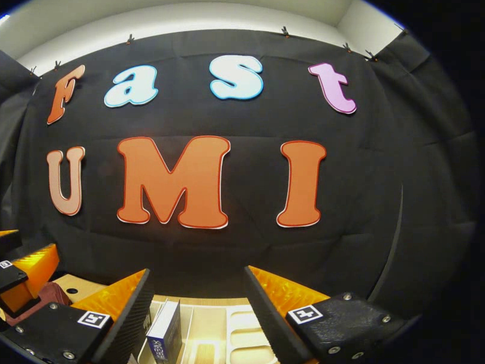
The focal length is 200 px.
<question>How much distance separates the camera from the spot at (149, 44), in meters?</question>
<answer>0.59 meters</answer>
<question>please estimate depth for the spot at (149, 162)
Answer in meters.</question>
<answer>0.51 meters</answer>
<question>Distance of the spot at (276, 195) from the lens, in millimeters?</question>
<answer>541 millimeters</answer>
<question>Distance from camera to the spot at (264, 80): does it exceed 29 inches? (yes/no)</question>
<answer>No</answer>
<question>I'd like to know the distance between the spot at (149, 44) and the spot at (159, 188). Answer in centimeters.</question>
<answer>77 centimeters</answer>
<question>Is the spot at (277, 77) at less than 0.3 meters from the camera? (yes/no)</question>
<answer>No</answer>
